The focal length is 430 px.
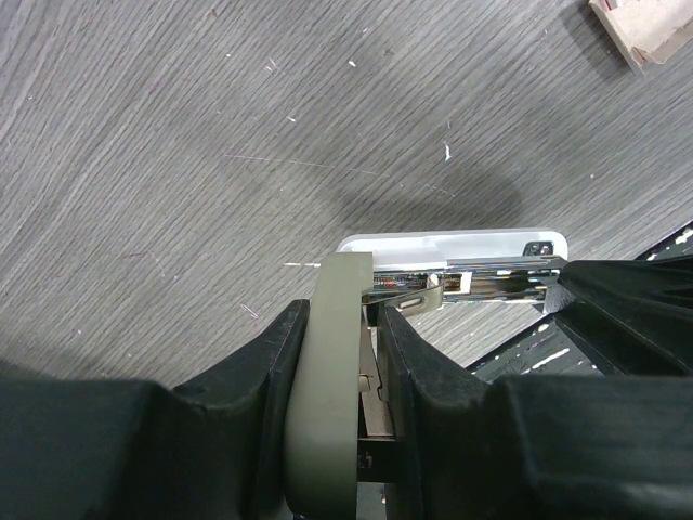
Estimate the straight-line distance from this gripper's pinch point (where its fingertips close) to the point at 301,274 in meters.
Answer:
0.080

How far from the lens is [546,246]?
0.186m

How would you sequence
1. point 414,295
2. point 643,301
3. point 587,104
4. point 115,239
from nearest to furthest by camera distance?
point 643,301, point 414,295, point 587,104, point 115,239

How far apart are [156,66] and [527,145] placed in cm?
16.5

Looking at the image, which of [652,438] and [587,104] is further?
[587,104]

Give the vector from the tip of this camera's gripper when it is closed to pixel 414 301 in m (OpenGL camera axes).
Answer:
(0.027, 0.002, -0.010)

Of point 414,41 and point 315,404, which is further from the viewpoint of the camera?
point 414,41

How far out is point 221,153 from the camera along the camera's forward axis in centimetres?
19.3

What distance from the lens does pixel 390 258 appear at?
17.6 centimetres

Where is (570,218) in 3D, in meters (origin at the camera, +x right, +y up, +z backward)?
(0.112, 0.022, -0.212)

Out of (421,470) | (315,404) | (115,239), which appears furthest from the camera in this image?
(115,239)

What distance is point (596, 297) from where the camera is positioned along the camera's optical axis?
0.467 feet

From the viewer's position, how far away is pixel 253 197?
20.4 cm

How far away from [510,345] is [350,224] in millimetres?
124

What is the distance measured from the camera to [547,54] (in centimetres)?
17.5

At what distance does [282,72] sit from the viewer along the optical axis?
0.580 feet

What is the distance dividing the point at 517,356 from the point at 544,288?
0.101 metres

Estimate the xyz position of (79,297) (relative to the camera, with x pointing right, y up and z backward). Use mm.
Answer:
(-146, -19, -231)

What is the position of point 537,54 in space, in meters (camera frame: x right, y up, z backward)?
(0.079, 0.086, -0.175)

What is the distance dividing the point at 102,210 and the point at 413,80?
0.158 m

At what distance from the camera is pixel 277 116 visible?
0.186 meters

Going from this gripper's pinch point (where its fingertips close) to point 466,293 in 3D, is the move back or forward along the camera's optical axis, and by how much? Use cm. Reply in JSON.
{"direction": "forward", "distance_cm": 2.4}

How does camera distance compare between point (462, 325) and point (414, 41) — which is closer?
point (414, 41)

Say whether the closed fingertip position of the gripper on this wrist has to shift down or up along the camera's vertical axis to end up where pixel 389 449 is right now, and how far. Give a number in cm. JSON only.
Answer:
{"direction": "down", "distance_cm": 2.3}

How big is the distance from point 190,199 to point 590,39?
18.8 centimetres

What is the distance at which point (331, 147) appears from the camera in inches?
7.60

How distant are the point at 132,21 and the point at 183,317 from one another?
0.479 ft
